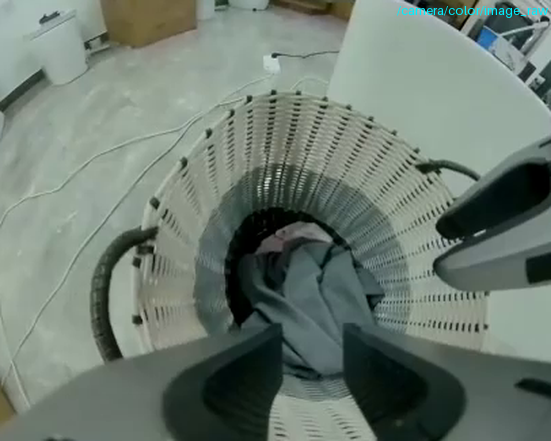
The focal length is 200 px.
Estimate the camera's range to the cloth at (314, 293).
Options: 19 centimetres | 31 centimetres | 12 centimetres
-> 31 centimetres
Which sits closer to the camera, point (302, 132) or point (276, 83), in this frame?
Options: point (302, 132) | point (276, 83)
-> point (302, 132)
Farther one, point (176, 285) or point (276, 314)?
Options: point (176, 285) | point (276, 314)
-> point (276, 314)
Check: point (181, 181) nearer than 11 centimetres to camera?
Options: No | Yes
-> No
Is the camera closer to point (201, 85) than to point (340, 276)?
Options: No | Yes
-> No
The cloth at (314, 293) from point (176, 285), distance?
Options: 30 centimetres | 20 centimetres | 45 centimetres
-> 20 centimetres
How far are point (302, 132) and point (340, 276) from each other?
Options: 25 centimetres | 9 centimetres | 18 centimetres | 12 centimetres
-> 25 centimetres
